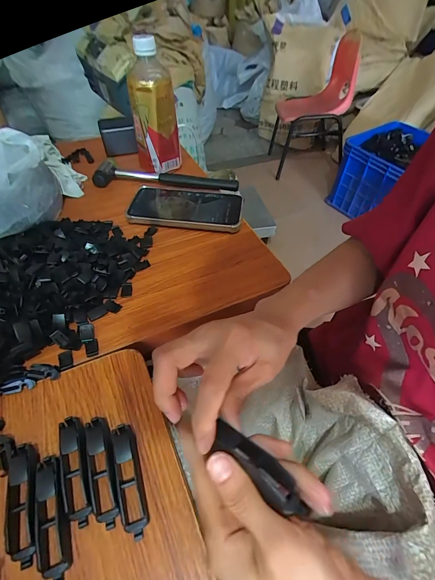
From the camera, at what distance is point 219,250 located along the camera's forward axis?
40.7 cm

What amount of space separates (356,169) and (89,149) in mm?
1085

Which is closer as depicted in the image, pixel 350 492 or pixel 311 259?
pixel 350 492

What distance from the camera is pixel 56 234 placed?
396mm

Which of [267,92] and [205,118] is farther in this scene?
[205,118]

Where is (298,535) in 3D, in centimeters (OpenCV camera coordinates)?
(4.3, 13.2, 16.0)

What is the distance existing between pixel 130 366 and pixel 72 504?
0.12 meters

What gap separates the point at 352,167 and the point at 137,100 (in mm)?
1057

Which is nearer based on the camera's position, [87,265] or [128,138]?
[87,265]

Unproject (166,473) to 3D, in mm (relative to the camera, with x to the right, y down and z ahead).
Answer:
(-41, 149, 242)

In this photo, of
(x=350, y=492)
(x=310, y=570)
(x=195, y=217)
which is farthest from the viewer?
(x=195, y=217)

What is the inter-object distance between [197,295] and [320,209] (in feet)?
4.69

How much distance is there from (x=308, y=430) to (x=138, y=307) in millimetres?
258

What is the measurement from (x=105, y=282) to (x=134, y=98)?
0.958ft

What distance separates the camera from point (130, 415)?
0.27 metres

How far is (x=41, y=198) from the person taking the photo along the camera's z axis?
39.3cm

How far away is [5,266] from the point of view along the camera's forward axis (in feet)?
1.09

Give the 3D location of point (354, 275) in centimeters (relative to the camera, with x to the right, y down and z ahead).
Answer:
(14.9, -1.5, 32.5)

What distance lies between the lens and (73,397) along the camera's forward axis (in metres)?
0.28

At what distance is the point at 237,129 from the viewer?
77.47 inches

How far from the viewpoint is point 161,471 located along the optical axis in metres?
0.24

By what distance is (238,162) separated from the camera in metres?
1.63

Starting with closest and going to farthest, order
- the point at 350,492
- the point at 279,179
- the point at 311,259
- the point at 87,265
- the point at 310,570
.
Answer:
the point at 310,570 → the point at 350,492 → the point at 87,265 → the point at 279,179 → the point at 311,259
